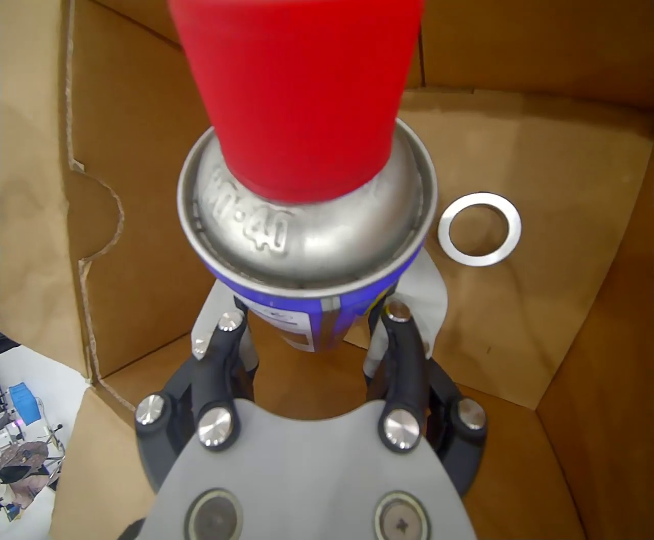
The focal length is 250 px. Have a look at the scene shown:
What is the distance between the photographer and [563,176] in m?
0.146

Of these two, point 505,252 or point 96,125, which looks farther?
point 505,252

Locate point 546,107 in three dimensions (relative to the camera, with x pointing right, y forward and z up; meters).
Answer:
(0.151, 0.142, 0.101)

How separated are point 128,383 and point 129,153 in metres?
0.148

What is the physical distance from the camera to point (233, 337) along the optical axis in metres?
0.081

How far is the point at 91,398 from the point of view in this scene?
150 mm

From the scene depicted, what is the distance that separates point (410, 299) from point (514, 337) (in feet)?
0.497

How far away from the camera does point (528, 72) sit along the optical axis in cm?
12.2

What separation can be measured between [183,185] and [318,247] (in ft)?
0.135

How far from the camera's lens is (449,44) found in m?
0.116

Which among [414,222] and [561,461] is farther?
[561,461]

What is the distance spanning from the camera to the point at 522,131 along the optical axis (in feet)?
0.494

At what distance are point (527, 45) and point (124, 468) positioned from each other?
1.003 ft

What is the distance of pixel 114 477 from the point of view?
12.9cm

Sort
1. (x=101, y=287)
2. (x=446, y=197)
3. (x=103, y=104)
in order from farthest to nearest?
(x=446, y=197) > (x=101, y=287) > (x=103, y=104)

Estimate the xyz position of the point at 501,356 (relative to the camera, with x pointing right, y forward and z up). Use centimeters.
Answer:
(14.5, 18.1, -7.3)

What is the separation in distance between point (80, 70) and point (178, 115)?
5.7 centimetres

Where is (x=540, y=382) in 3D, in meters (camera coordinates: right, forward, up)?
(0.173, 0.173, -0.093)

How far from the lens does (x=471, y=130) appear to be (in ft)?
0.534

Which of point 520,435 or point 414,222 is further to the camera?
point 520,435

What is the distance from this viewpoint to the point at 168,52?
144mm

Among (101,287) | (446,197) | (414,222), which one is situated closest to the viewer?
(414,222)

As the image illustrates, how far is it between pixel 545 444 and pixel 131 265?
30.9cm
